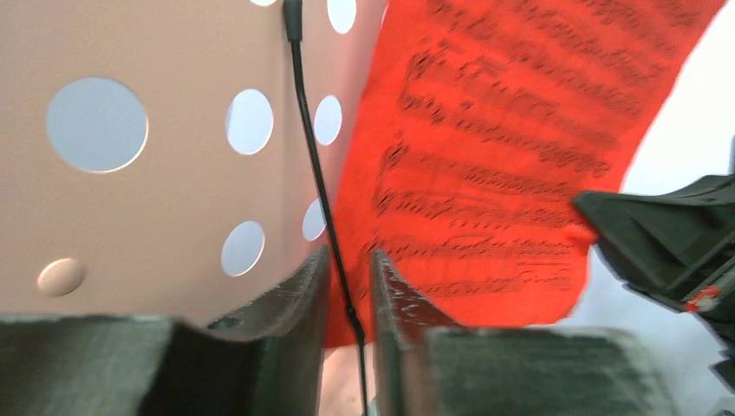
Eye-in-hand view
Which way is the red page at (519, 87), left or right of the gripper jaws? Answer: Right, as far as I can tell.
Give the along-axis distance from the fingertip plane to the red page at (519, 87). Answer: Approximately 7.6 cm.
